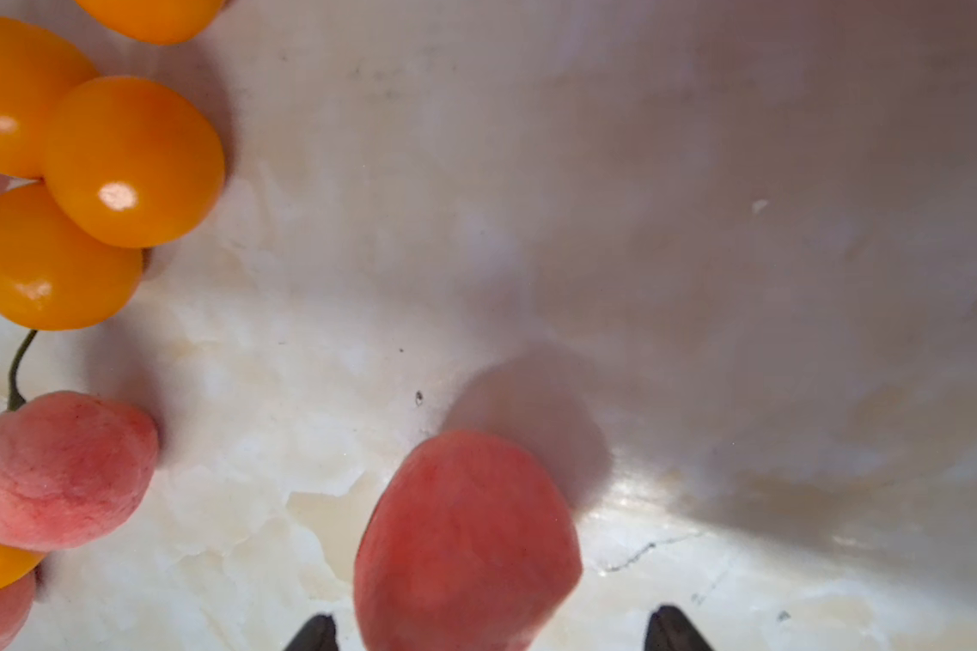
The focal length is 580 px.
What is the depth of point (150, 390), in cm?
16.2
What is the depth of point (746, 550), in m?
0.11
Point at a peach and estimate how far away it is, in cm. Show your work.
Pixel: (467, 557)
Opposite edges: (376, 507), (539, 628)
Size in pixels = √((539 - 376)² + (628 - 507)²) = 203 px
Actual size ≈ 3.4 cm
Depth = focal length · actual size / size in pixels = 580 · 3.4 / 203 = 9.7 cm
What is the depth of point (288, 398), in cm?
14.4
